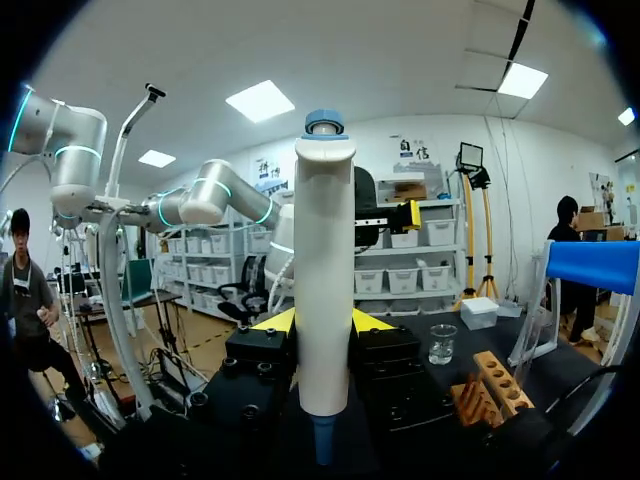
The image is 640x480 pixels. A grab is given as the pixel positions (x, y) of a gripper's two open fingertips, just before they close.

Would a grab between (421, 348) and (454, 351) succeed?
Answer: No

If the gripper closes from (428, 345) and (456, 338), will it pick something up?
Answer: Yes

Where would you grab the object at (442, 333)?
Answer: [[424, 341], [459, 342]]

